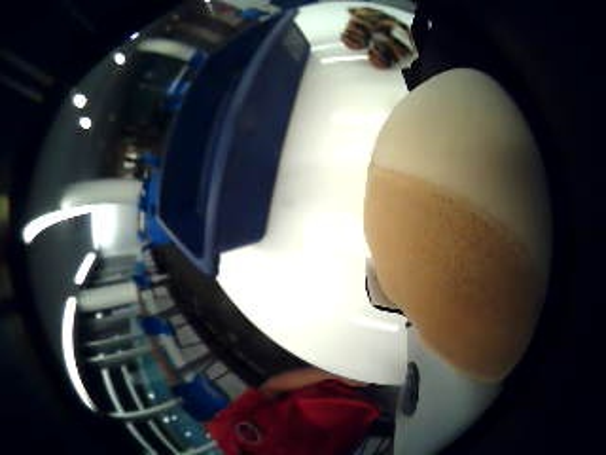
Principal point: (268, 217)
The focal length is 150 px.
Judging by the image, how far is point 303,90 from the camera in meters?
0.172

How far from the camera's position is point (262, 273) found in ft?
0.742

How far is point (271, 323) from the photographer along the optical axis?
8.61 inches

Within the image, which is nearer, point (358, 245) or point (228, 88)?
point (358, 245)

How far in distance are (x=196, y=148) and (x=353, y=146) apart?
0.286 m

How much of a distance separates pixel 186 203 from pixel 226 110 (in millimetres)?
216

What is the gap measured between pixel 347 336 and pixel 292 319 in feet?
0.277

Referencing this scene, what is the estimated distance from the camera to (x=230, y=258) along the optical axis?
271 mm

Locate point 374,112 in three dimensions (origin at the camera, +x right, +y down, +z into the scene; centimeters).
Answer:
(12.3, -12.4, 12.3)

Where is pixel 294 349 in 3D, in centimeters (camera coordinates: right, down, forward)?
(4.2, 22.2, 19.0)

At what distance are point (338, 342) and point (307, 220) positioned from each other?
17.8 centimetres

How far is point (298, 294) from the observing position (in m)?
0.189

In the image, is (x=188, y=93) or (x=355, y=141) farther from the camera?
(x=188, y=93)

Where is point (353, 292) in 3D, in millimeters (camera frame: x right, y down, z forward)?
(99, 89, 147)

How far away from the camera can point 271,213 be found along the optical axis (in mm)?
212

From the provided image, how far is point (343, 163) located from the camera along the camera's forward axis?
152 mm

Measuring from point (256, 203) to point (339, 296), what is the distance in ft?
0.508

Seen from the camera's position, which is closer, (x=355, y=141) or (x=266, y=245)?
(x=355, y=141)

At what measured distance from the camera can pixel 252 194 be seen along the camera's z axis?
0.169 metres

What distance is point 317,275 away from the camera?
17.4 cm

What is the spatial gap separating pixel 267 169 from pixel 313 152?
6.2cm
